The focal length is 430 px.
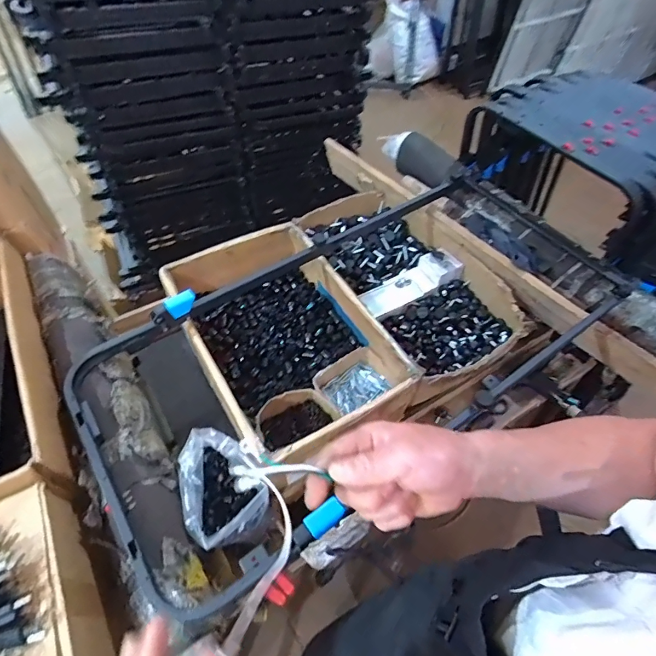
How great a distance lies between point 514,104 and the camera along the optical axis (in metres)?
1.053

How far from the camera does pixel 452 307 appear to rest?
1064 millimetres

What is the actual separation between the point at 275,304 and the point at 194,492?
1.697 feet

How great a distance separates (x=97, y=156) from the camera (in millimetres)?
1439

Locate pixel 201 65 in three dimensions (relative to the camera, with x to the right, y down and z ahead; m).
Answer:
(-0.403, -0.838, 1.361)

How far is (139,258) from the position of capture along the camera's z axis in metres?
1.663

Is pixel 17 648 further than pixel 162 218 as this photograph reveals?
No

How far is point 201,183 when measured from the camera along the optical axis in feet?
5.793

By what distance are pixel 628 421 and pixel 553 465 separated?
10.8 centimetres

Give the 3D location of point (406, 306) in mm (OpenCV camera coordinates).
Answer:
(194, -53, 1062)

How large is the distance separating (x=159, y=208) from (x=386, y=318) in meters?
1.331

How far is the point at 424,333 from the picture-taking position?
103.0 cm

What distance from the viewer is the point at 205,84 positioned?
1396 mm

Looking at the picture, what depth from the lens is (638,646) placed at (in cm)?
26.7

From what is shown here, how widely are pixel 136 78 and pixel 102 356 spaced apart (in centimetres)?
106.6

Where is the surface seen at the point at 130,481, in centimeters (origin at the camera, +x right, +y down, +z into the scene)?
(-31.3, 24.2, 67.3)

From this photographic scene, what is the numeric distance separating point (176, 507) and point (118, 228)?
1235mm

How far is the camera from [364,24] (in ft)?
4.817

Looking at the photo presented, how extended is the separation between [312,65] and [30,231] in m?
1.305

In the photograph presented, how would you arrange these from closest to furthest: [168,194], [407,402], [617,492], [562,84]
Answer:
[617,492]
[407,402]
[562,84]
[168,194]

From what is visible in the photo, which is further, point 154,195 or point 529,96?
point 154,195

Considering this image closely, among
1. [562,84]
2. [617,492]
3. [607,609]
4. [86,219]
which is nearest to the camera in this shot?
[607,609]

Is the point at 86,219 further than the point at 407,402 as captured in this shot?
Yes
